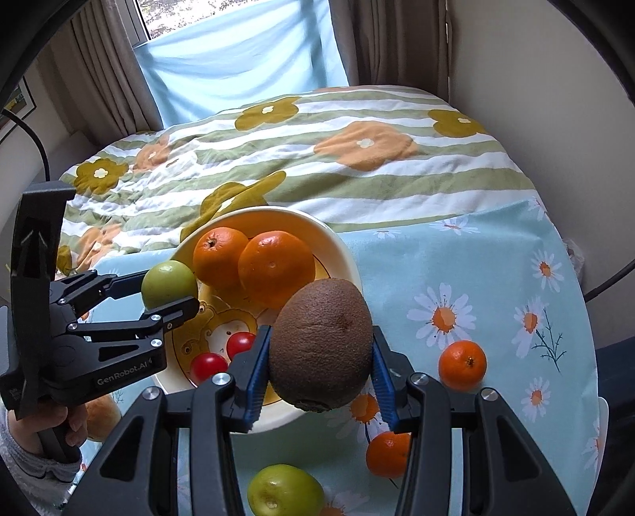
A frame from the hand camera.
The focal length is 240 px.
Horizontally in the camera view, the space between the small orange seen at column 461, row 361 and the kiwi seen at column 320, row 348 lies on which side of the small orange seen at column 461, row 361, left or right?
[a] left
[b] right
a
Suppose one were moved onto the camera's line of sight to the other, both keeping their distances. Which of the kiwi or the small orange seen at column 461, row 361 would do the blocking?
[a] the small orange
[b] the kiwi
b
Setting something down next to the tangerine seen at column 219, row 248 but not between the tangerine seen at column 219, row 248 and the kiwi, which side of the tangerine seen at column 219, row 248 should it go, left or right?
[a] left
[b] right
a
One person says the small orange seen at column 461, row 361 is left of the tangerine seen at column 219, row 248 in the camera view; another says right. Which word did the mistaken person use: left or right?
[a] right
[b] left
b
